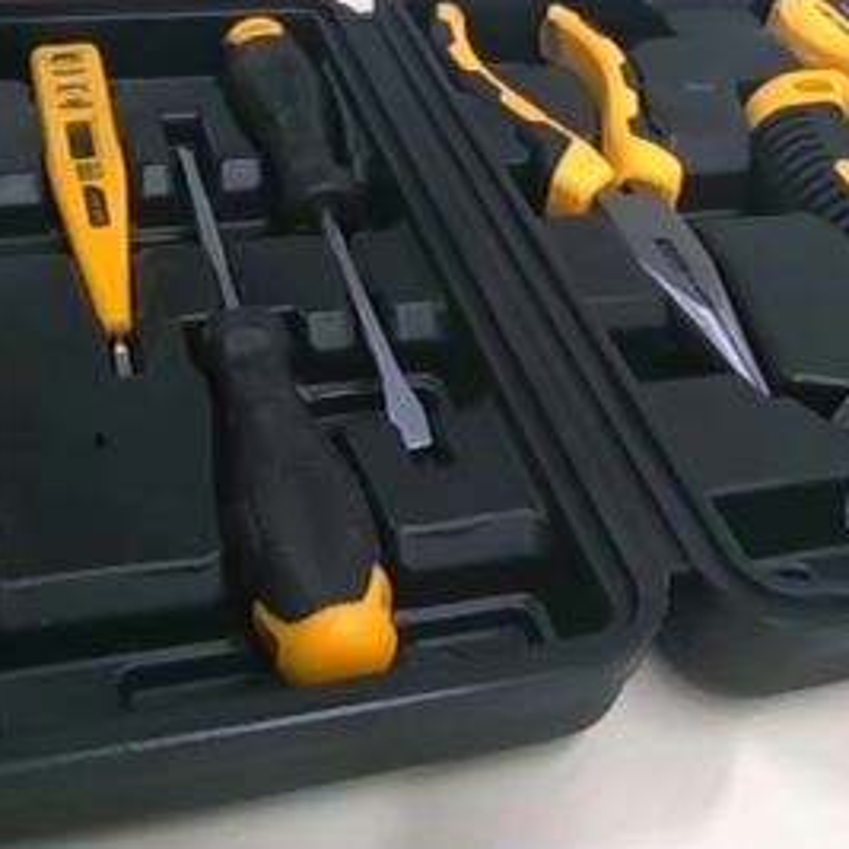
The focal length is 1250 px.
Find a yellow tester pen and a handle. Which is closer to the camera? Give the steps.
Yellow tester pen: pixel (74, 103), depth ≈ 29.9 cm
Handle: pixel (294, 510), depth ≈ 20.5 cm
Compare the depths: 20.5 < 29.9
Closer: handle
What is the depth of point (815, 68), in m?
0.353
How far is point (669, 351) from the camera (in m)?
0.265
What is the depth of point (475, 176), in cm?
28.4
